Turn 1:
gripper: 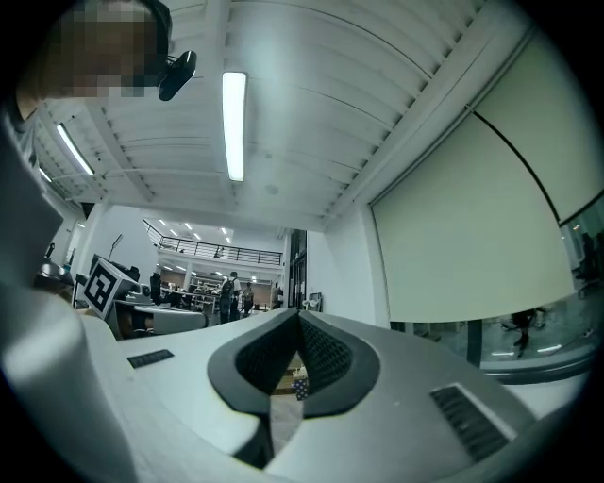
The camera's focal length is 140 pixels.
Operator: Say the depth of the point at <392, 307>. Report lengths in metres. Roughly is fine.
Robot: Approx. 1.3 m.
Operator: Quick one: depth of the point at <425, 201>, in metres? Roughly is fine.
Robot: Approx. 1.1 m.
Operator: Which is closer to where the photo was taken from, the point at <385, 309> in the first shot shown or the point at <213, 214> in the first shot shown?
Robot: The point at <385, 309> in the first shot shown.
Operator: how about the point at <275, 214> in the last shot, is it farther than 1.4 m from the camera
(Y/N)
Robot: Y.
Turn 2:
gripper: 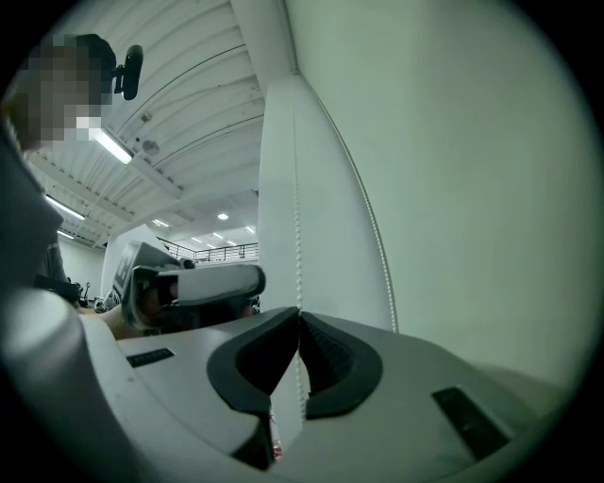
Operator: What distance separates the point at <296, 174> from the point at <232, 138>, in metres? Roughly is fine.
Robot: Approx. 1.6 m.
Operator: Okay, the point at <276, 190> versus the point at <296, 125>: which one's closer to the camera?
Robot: The point at <276, 190>.
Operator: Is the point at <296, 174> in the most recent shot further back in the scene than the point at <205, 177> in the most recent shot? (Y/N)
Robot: N.
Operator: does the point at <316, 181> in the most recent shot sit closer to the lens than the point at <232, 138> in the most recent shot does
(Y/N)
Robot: Y.
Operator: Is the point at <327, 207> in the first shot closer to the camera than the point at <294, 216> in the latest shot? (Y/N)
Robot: N.
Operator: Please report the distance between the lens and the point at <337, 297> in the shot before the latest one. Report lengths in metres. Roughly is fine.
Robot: Approx. 2.1 m.
